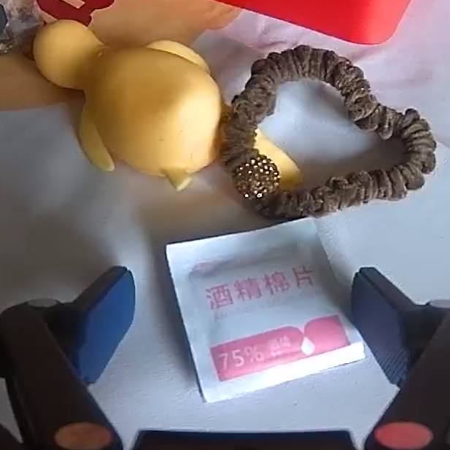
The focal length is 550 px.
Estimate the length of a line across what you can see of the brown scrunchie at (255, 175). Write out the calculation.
Real size: about 5.8 cm
Edges: (306, 46), (340, 209)
Size in the image = sqrt((340 - 306)^2 + (209 - 46)^2) = 167 px
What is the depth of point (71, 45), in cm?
20.1
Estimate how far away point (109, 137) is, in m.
0.179
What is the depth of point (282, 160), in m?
0.182
